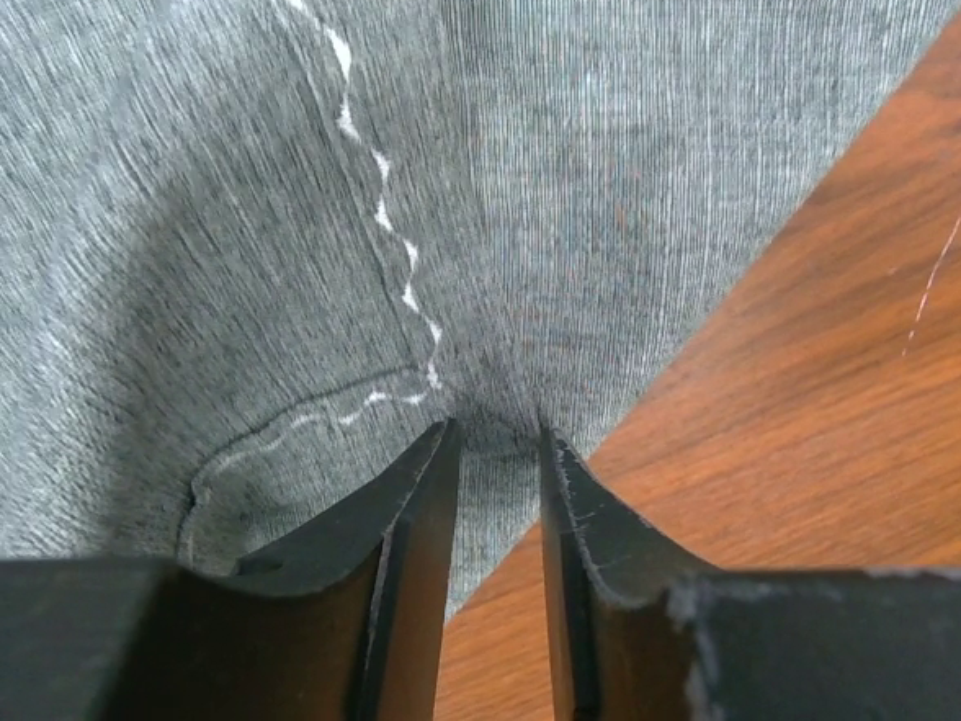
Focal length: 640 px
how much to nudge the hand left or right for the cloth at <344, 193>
3.3 centimeters to the left
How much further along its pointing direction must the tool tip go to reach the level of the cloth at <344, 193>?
About 3.5 centimeters
